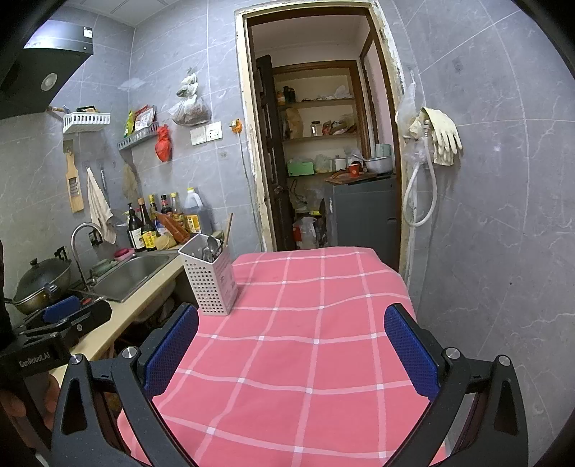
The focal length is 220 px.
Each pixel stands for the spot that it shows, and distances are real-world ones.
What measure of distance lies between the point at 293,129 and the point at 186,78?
4.643ft

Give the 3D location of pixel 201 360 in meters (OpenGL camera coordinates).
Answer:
(-0.157, -0.212, -0.333)

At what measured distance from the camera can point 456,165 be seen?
2.074ft

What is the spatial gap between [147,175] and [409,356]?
4.486ft

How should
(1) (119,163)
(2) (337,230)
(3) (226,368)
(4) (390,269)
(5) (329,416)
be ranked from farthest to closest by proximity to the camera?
(2) (337,230) > (1) (119,163) > (4) (390,269) > (3) (226,368) > (5) (329,416)

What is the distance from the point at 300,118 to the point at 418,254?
1.801m

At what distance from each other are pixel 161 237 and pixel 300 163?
149.6cm

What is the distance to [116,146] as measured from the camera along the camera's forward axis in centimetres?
87.0

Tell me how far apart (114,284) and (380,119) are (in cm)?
217.1

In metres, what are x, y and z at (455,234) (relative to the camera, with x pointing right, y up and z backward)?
(0.673, 0.031, -0.707)

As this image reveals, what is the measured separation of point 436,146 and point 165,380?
94.7cm

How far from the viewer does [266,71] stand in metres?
1.442

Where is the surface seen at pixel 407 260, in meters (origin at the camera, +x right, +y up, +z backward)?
(0.621, -0.095, -1.042)

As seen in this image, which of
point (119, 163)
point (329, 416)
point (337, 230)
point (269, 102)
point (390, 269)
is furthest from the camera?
point (269, 102)

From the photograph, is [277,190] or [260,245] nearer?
[260,245]

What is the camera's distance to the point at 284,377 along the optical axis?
11.51 inches

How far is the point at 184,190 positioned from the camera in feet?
3.450

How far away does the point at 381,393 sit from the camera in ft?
0.766

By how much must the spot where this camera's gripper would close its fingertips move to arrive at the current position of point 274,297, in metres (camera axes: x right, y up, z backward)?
(-0.037, -0.098, -0.395)

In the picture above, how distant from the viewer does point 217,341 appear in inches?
15.24

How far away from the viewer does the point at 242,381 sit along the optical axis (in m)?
0.281

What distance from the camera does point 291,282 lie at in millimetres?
572

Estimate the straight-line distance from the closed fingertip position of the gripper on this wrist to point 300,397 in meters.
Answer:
0.218

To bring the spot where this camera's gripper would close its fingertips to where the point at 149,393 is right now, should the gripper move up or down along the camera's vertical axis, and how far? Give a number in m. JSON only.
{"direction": "down", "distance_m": 0.016}

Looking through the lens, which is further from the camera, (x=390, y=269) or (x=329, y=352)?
(x=390, y=269)

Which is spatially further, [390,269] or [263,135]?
[263,135]

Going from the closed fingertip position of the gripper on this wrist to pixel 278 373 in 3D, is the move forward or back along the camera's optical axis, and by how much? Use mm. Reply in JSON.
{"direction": "forward", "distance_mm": 170}
